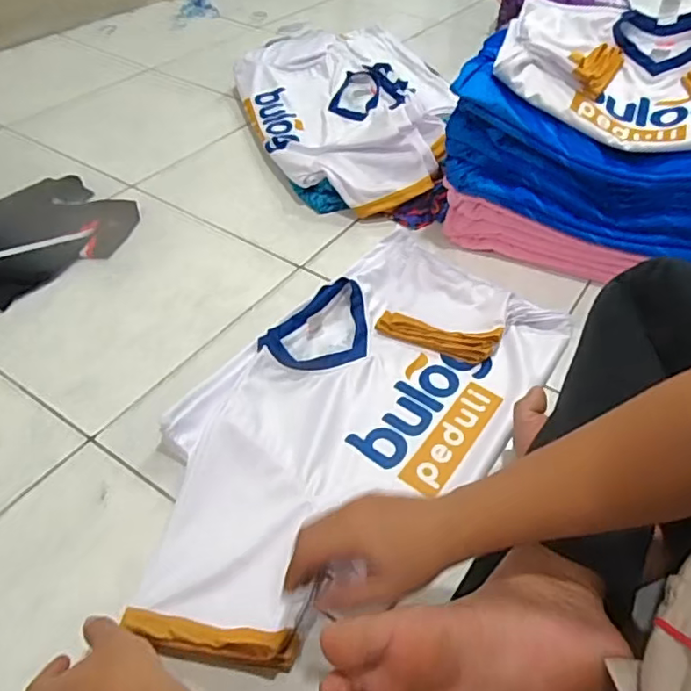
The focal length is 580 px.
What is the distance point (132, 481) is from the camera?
686 mm

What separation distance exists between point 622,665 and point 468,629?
0.374ft

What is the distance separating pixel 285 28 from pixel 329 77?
2.014ft

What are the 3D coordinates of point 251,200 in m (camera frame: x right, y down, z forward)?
(-0.174, -0.274, 1.085)

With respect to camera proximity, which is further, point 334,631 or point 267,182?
point 267,182

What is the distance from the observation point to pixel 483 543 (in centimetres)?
46.1

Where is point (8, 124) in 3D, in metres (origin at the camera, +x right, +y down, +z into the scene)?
(-0.751, -0.498, 1.317)

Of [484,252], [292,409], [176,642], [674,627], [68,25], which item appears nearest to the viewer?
[674,627]

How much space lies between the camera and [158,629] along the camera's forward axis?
55.8 cm

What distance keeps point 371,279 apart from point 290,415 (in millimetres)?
269

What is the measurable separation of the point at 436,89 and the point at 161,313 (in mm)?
775

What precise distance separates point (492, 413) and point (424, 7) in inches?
68.99

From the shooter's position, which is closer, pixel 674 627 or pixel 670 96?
pixel 674 627

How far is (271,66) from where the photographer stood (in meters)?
1.359

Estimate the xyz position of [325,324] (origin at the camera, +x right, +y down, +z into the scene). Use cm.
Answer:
(-2.7, -3.2, 82.6)

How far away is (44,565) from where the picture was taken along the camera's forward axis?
613 mm

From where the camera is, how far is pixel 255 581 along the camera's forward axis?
1.892ft

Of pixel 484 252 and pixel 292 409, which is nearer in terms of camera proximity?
pixel 292 409

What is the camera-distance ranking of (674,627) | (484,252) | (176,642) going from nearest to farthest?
(674,627), (176,642), (484,252)

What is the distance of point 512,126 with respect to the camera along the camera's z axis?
2.718 feet

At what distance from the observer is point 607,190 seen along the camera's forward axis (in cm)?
83.8

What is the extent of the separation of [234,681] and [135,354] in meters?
0.442

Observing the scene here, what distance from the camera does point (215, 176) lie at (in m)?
1.145
